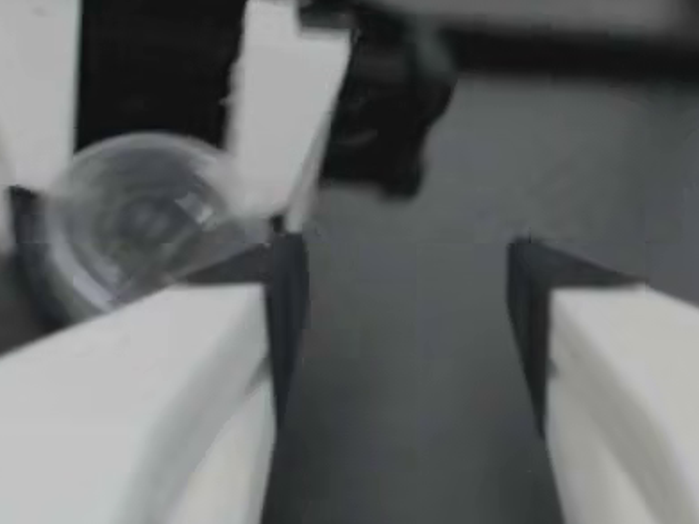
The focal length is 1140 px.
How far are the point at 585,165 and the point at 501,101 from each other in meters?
0.06

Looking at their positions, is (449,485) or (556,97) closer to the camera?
(449,485)

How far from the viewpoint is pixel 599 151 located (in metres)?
0.55

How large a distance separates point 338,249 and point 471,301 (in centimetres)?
6.0

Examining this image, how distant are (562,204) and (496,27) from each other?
0.13m

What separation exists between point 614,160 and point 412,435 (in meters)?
0.21

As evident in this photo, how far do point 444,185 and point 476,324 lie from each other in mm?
90

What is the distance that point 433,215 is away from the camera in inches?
19.54

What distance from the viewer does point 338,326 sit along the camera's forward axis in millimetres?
438

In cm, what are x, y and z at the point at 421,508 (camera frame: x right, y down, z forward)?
(2.4, 8.1, 37.6)

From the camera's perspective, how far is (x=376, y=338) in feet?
1.43

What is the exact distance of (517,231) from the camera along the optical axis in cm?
49.3

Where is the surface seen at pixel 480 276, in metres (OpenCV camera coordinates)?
(0.054, 0.006, 0.469)

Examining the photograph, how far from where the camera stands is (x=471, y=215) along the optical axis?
0.50 metres

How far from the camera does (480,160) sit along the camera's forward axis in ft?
1.74

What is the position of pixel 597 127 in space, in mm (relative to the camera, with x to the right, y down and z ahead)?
(124, -67, 561)

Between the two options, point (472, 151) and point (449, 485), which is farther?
point (472, 151)

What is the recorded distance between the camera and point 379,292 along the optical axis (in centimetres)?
45.5

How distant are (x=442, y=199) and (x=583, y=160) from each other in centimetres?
8.0

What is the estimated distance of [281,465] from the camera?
1.258 feet
